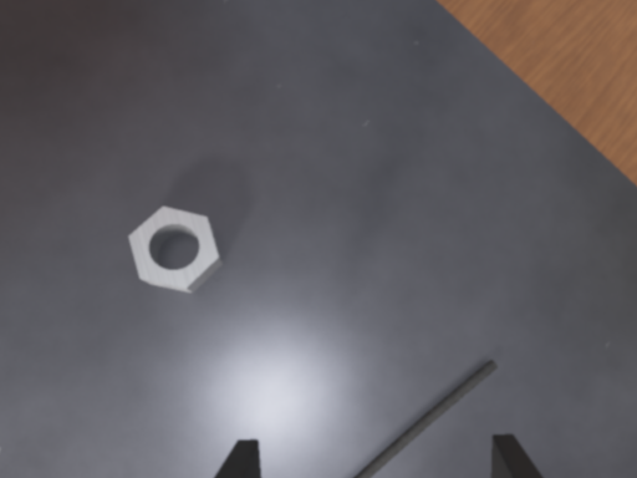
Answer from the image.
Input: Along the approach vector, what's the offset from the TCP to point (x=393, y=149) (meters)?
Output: Approximately 0.132 meters.
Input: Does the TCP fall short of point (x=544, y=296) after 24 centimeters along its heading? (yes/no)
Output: No.
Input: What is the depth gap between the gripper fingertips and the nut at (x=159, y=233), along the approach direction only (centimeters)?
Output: Approximately 6.8 centimeters.
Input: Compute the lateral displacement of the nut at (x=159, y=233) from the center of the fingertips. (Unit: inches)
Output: 4.4 inches to the left.
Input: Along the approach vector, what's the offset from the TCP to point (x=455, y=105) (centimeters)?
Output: Approximately 15.4 centimeters.
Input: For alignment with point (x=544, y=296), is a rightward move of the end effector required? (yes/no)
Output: Yes.
